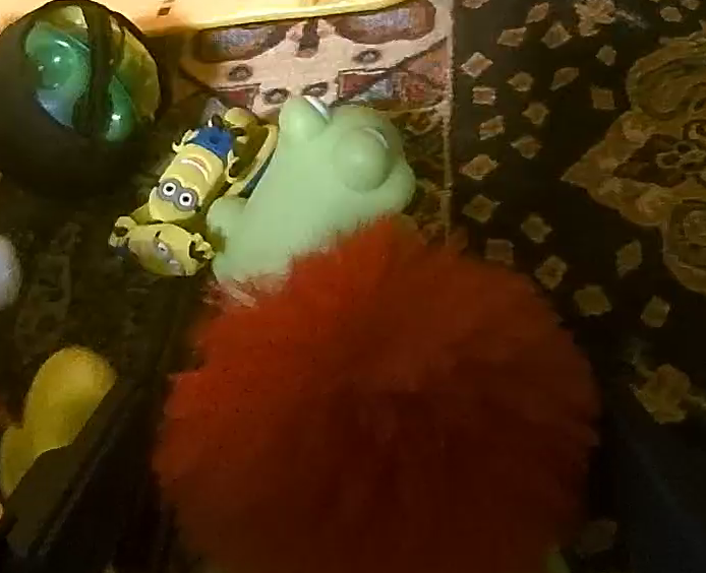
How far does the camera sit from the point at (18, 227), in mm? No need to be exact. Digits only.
200
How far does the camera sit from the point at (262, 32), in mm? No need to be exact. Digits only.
225
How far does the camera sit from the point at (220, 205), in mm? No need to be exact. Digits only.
163
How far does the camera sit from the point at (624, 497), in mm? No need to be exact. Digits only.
91
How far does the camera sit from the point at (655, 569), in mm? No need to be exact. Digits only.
79
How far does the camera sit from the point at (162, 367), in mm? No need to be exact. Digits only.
168
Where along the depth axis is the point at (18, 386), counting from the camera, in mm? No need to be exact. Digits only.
171
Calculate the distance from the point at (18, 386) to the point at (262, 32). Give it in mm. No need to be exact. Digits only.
155
